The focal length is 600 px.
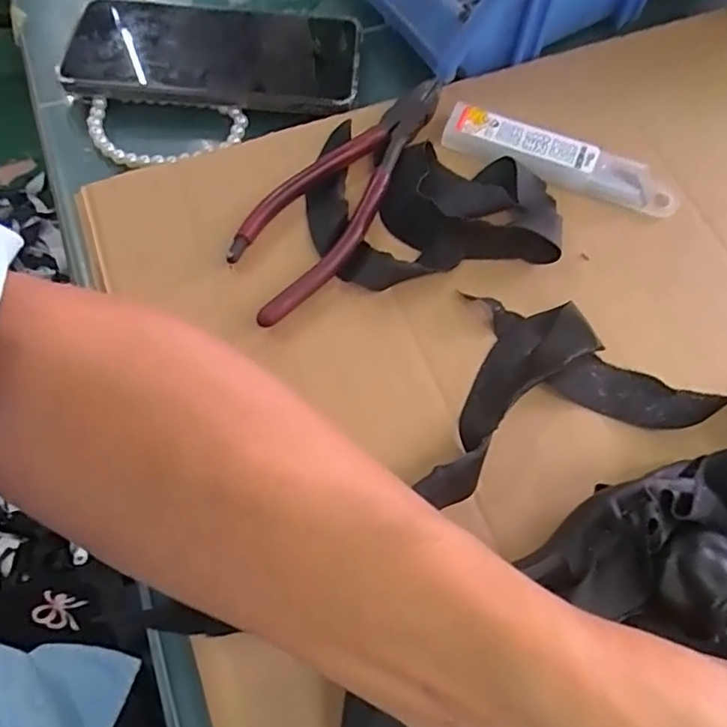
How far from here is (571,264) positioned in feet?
0.980

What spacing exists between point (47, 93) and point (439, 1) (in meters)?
0.229

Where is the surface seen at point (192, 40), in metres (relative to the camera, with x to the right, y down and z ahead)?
(-0.099, -0.187, 0.346)

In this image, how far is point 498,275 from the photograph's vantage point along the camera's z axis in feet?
0.961

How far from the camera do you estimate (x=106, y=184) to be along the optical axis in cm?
31.4

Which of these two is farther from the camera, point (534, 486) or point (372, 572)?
point (534, 486)

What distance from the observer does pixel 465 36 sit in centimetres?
32.2

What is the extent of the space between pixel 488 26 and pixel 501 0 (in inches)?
0.55

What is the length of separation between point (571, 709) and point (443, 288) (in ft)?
0.647

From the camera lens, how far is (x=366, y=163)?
12.70 inches

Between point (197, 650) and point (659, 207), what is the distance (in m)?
0.303

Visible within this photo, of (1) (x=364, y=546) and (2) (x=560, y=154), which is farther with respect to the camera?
(2) (x=560, y=154)

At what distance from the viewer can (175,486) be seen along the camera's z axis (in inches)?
6.10

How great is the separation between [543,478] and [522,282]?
0.096 metres

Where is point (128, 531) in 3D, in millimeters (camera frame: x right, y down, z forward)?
(-63, 45, 160)

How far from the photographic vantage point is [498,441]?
0.857 feet

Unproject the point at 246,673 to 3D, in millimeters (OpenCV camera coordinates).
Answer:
(-44, 115, 222)

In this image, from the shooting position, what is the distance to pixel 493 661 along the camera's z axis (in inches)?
5.35

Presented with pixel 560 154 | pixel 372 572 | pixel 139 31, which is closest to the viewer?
pixel 372 572

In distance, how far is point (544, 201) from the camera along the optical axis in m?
0.309

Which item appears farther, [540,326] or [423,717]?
[540,326]

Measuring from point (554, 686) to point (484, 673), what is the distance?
1.5 centimetres

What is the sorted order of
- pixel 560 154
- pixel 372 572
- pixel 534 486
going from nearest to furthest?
1. pixel 372 572
2. pixel 534 486
3. pixel 560 154
